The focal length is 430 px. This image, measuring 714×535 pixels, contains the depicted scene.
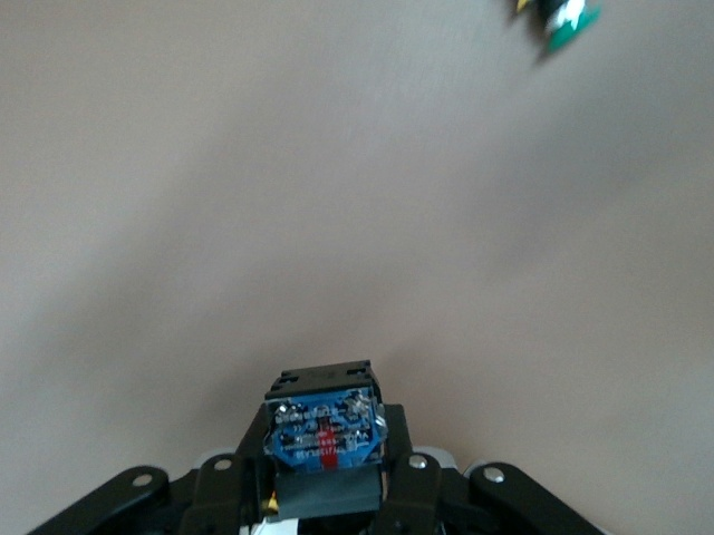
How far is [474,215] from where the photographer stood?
1.180 feet

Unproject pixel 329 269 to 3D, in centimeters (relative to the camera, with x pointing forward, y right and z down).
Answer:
(37.1, -2.6, 0.0)

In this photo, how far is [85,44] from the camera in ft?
1.094

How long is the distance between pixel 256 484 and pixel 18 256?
0.372m

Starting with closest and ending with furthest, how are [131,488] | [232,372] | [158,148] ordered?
1. [131,488]
2. [158,148]
3. [232,372]

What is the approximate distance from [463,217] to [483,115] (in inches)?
3.25

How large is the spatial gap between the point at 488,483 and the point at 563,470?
375mm

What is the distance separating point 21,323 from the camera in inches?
15.13

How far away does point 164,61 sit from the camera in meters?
0.336

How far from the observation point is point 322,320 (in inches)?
14.98

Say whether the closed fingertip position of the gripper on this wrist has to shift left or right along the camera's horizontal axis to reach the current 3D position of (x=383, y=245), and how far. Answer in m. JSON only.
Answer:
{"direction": "right", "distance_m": 0.031}

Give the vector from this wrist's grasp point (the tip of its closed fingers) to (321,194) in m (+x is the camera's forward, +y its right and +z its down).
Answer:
(0.194, -0.020, -0.122)

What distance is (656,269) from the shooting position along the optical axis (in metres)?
0.367

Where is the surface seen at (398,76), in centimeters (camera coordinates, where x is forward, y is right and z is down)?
(33.7, 3.1, -15.1)

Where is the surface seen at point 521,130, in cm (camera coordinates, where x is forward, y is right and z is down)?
(34.5, 13.0, -11.1)

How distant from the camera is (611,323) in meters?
0.379

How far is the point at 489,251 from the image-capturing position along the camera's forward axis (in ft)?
1.201

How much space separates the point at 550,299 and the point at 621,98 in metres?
0.170

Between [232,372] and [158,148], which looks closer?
[158,148]

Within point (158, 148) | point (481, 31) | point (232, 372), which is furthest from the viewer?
point (232, 372)

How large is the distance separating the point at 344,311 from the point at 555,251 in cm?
18.7

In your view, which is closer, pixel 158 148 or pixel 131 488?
pixel 131 488

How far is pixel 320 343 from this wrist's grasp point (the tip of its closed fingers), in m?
0.223

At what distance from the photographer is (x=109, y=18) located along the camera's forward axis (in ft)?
1.081

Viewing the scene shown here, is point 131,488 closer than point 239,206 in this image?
Yes

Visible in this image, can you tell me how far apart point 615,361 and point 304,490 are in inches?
14.00

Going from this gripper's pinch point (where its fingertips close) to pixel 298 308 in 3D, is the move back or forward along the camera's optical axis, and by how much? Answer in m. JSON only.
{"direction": "forward", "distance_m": 0.214}
